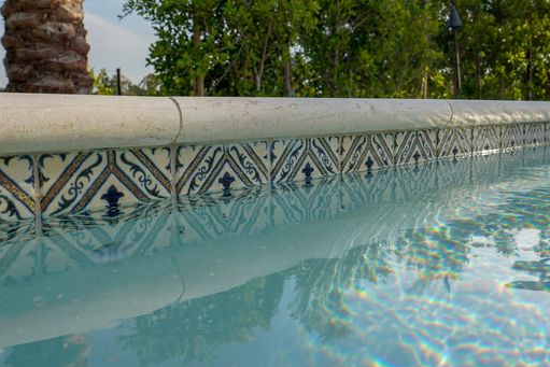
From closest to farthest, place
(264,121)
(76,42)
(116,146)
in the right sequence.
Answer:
(116,146)
(264,121)
(76,42)

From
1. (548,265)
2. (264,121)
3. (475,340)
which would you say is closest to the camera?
(475,340)

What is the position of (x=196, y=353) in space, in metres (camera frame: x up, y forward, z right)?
(-0.34, 1.07, -0.16)

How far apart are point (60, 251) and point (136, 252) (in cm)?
24

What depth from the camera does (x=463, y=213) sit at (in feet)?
7.53

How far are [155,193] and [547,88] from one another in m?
12.3

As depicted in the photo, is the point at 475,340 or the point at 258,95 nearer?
the point at 475,340

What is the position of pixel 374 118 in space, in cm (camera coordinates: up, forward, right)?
(39, 310, 60)

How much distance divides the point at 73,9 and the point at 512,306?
12.4 feet

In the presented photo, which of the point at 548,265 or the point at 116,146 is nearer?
the point at 548,265

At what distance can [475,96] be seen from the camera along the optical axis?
1182 cm

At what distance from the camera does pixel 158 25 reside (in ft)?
19.0

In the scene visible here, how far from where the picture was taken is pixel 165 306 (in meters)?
1.33

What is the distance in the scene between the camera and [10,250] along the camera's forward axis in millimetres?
1776

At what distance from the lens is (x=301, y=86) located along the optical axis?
709cm

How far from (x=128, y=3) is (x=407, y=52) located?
4.34 meters

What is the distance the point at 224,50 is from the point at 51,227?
4393 millimetres

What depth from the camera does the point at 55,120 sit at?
189 cm

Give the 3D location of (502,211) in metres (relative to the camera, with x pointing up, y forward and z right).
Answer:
(-0.13, 2.32, 1.04)

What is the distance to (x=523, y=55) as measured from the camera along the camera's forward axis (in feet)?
36.9

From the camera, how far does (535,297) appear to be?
1.30 meters

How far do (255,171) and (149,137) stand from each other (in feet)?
2.45

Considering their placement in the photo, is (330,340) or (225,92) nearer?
(330,340)
